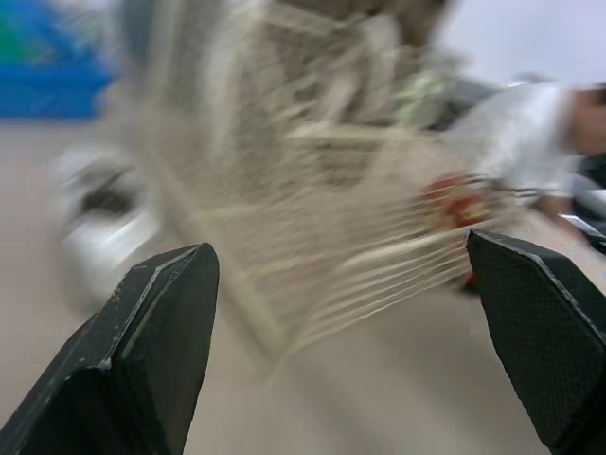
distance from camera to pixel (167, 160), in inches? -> around 13.6 in
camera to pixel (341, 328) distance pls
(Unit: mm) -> around 282 mm
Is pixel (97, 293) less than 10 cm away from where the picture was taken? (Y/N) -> N
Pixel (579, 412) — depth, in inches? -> around 2.4 in
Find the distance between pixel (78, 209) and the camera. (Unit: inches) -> around 8.8 in
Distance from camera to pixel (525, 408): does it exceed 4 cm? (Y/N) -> Y
